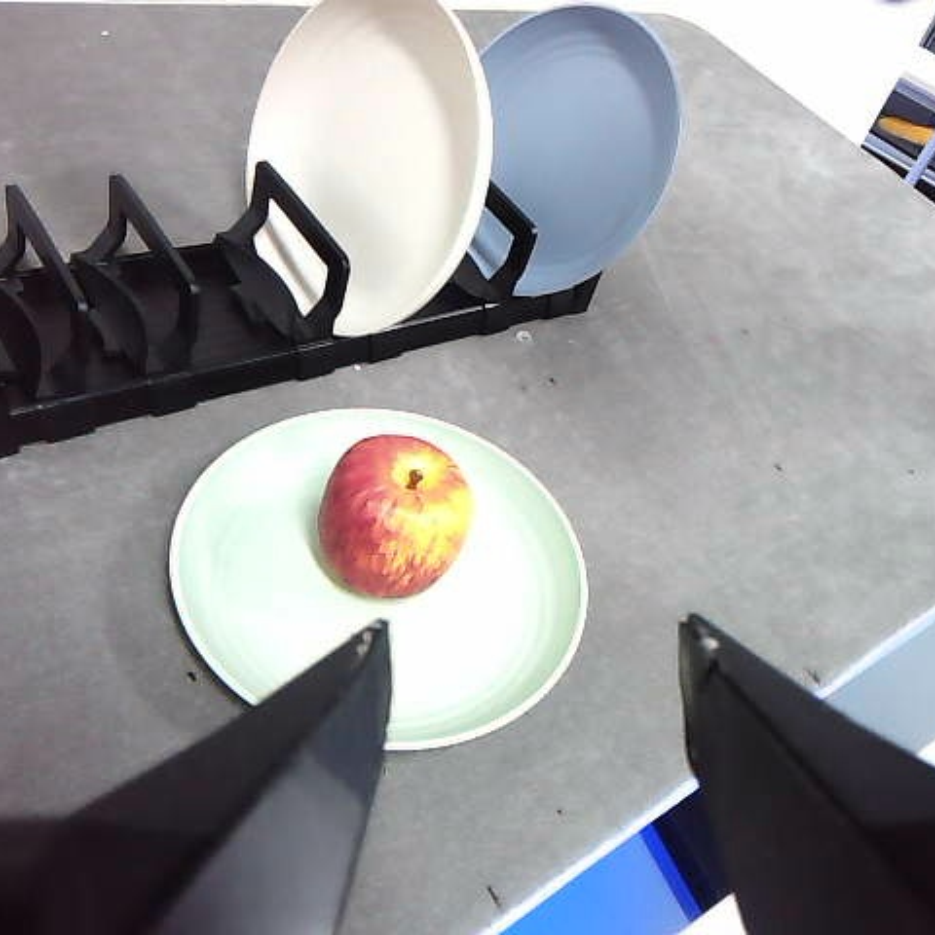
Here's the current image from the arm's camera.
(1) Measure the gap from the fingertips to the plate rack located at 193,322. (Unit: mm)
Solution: 381 millimeters
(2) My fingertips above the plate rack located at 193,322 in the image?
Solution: no
